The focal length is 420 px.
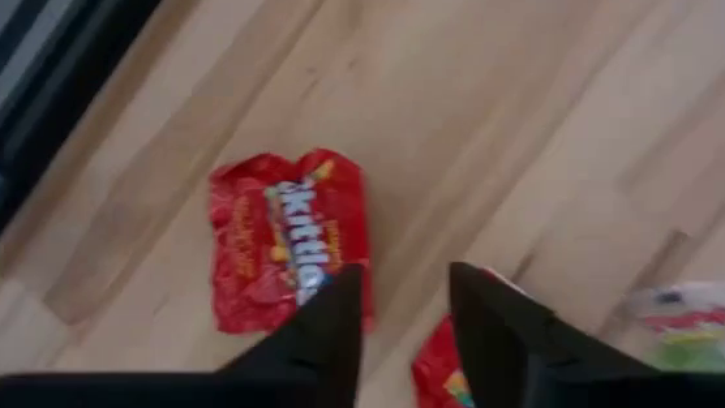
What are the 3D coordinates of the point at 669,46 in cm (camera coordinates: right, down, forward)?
(12.2, -6.3, 16.7)

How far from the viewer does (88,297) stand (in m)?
0.196

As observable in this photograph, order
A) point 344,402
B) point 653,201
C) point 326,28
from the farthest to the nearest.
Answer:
point 326,28, point 653,201, point 344,402

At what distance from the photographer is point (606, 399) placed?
4.5 centimetres

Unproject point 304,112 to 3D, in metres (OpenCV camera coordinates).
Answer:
(-0.025, -0.040, 0.186)

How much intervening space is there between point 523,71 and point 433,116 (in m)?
0.041

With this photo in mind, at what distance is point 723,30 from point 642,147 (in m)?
0.055

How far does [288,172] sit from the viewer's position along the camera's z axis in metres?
0.174

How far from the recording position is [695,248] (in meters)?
0.162

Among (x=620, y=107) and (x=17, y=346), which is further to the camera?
(x=17, y=346)

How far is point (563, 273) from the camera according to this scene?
0.168 m

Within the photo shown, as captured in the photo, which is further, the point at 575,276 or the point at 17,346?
the point at 17,346

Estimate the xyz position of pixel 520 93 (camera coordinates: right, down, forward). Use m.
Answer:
(0.065, -0.046, 0.174)

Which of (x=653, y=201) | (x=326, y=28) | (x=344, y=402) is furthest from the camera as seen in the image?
(x=326, y=28)

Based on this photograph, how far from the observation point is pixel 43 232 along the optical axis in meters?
0.200

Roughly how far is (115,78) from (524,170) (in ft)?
0.625

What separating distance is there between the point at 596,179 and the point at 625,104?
0.105 feet

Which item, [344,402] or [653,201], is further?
[653,201]

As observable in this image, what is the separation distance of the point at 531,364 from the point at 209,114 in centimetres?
17.3

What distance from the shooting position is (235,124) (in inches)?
7.47

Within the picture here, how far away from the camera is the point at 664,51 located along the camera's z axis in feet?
0.549

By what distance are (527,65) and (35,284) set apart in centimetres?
24.5

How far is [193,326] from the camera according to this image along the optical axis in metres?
0.188
